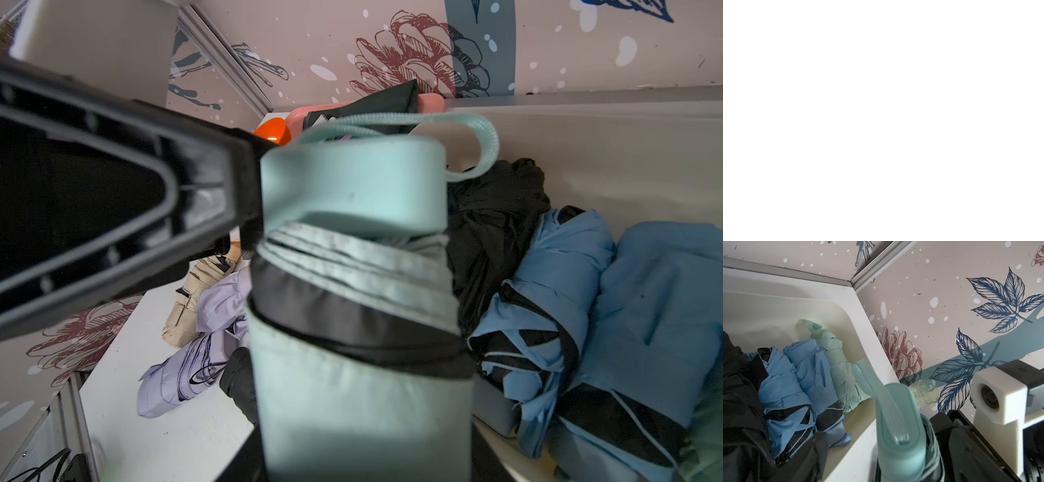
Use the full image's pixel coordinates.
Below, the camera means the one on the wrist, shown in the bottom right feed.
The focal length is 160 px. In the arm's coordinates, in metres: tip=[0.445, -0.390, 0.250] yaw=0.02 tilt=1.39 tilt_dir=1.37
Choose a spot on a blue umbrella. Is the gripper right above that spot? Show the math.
Blue umbrella: at (792, 385)
Spot straight below the gripper: (754, 478)
Error right in the image: about -0.014 m (measured in the arm's xy plane; from this camera angle, the point appears right of the landing spot)
Error up in the image: about 0.098 m
Image right, in the arm's axes = (cos(yaw), sin(yaw)) = (cos(0.02), sin(0.02)) = (1.000, 0.020)
Image up, in the arm's axes = (-sin(yaw), cos(yaw)) = (-0.020, 1.000)
Move = error right * image right + error up * image up = -0.014 * (1.000, 0.020) + 0.098 * (-0.020, 1.000) = (-0.016, 0.098) m
Goal = tip + move = (0.445, -0.390) + (-0.016, 0.098) = (0.429, -0.292) m
Length of the move = sqrt((-0.016)^2 + 0.098^2) = 0.099 m
Lined up (within 0.02 m)? 0.099 >= 0.02, so no
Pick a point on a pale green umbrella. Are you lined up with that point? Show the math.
Pale green umbrella: at (837, 364)
Spot straight below the gripper: (754, 478)
Error right in the image: about 0.045 m
Error up in the image: about 0.173 m
Image right, in the arm's axes = (cos(yaw), sin(yaw)) = (cos(0.02), sin(0.02)) = (1.000, 0.020)
Image up, in the arm's axes = (-sin(yaw), cos(yaw)) = (-0.020, 1.000)
Move = error right * image right + error up * image up = 0.045 * (1.000, 0.020) + 0.173 * (-0.020, 1.000) = (0.042, 0.174) m
Goal = tip + move = (0.445, -0.390) + (0.042, 0.174) = (0.487, -0.216) m
Length of the move = sqrt(0.042^2 + 0.174^2) = 0.179 m
Lined up (within 0.02 m)? 0.179 >= 0.02, so no
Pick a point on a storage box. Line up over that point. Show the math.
Storage box: at (763, 312)
Spot straight below the gripper: (754, 478)
Error right in the image: about -0.099 m (measured in the arm's xy plane; from this camera angle, the point appears right of the landing spot)
Error up in the image: about 0.194 m
Image right, in the arm's axes = (cos(yaw), sin(yaw)) = (cos(0.02), sin(0.02)) = (1.000, 0.020)
Image up, in the arm's axes = (-sin(yaw), cos(yaw)) = (-0.020, 1.000)
Move = error right * image right + error up * image up = -0.099 * (1.000, 0.020) + 0.194 * (-0.020, 1.000) = (-0.103, 0.192) m
Goal = tip + move = (0.445, -0.390) + (-0.103, 0.192) = (0.342, -0.198) m
Length of the move = sqrt((-0.103)^2 + 0.192^2) = 0.218 m
Lined up already (within 0.02 m)? 0.218 >= 0.02, so no
